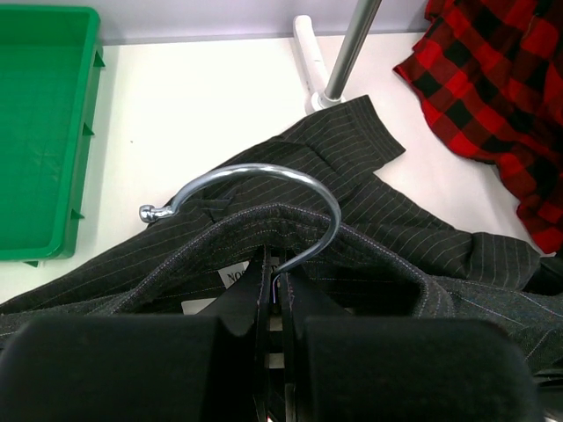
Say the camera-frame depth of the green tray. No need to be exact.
In camera coordinates, the green tray has a depth of 471mm.
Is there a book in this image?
No
